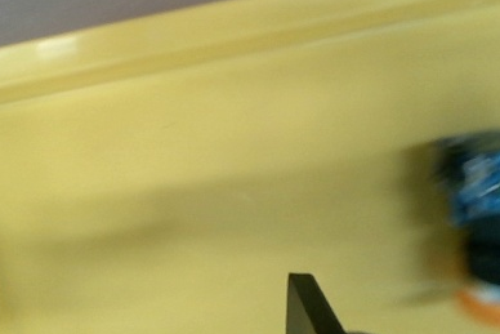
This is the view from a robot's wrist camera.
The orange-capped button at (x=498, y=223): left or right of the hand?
Hmm, right.

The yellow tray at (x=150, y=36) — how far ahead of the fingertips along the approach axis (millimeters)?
Approx. 29 millimeters.

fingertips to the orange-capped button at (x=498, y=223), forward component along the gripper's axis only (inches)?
I'd say 1.3 inches.

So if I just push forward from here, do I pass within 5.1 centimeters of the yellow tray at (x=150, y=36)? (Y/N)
N.

